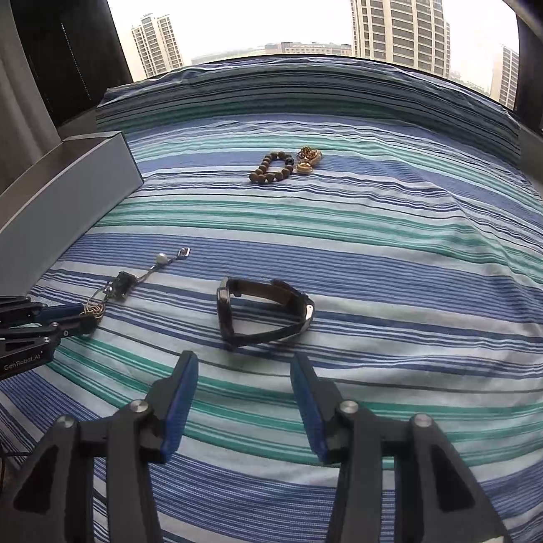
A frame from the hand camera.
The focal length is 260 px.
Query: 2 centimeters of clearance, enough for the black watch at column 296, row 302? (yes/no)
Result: No.
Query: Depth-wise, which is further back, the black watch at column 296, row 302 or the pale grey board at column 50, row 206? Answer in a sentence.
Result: Between the pale grey board at column 50, row 206 and the black watch at column 296, row 302, the one that lies farther from the camera is the pale grey board.
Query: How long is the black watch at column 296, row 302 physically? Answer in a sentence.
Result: From one end to the other, the black watch at column 296, row 302 is roughly 7.0 centimeters.
